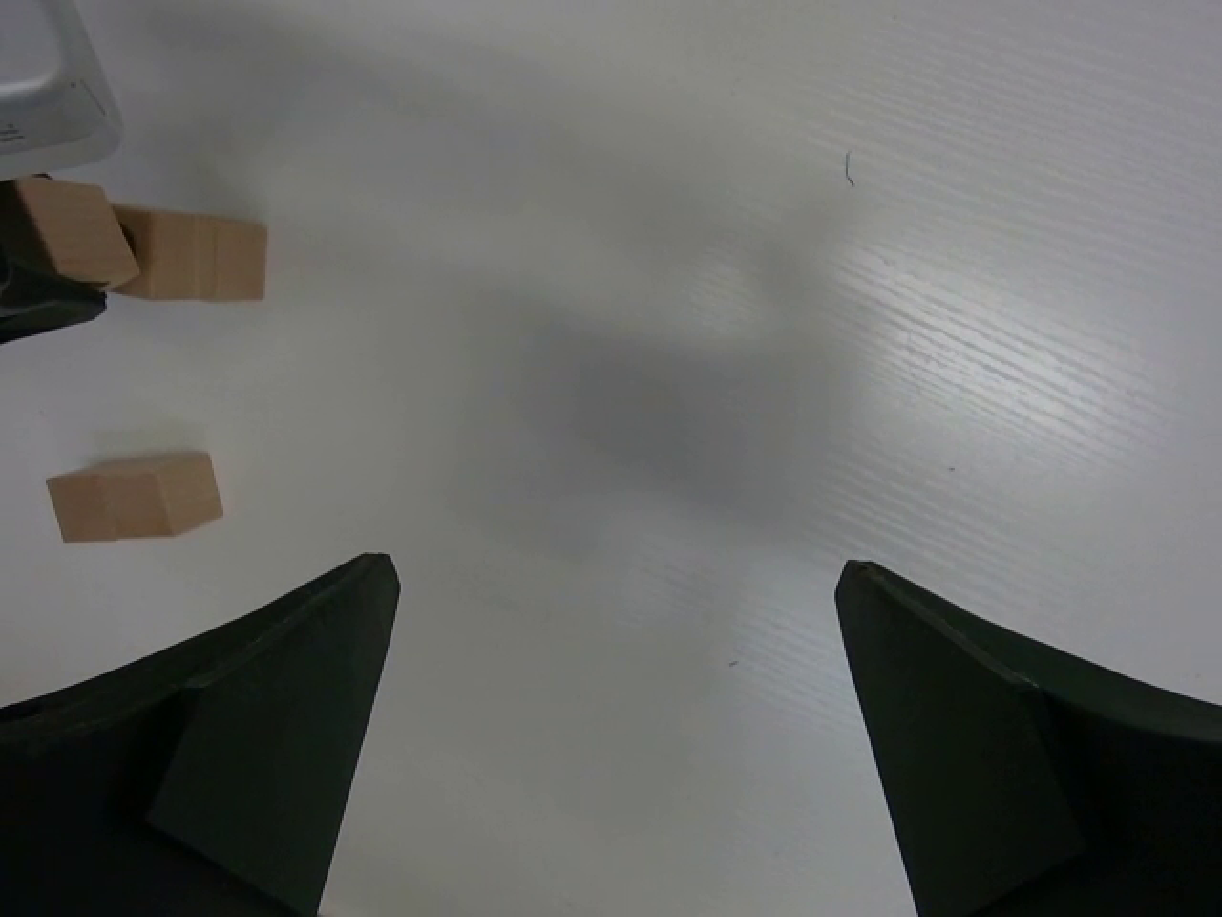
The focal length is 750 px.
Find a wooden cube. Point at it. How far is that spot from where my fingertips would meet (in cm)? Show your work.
Where the fingertips would meet: pixel (610, 577), depth ~ 14.9 cm
Wooden cube: pixel (163, 495), depth ~ 31.2 cm
Forward = object depth - fingertip depth = 31.2 - 14.9 = 16.3 cm
Right of the fingertips ~ -19.1 cm
Down from the fingertips ~ -1.0 cm
Straight-line distance = sqrt(forward**2 + right**2 + down**2) = sqrt(16.3**2 + (-19.1)**2 + (-1.0)**2) = 25.1 cm
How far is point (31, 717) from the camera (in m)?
0.072
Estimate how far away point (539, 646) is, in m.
0.324
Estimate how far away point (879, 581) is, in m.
0.126
